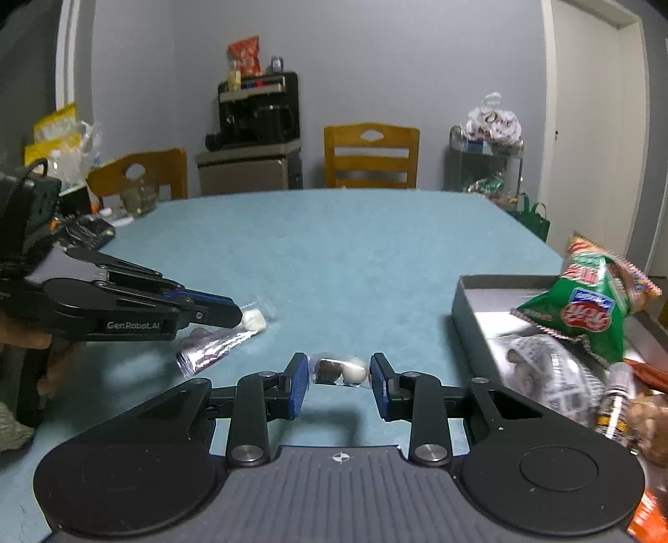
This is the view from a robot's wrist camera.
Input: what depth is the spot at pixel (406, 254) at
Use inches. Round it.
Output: About 15 inches.
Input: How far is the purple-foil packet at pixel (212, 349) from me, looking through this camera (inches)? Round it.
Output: Estimated at 9 inches.
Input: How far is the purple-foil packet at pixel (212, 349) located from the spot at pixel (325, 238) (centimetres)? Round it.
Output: Around 25 centimetres.
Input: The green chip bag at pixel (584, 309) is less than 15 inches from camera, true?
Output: yes
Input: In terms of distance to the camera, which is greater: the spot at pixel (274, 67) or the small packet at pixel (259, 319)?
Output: The spot at pixel (274, 67) is further.
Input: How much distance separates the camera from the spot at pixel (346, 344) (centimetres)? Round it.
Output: Approximately 24 centimetres.
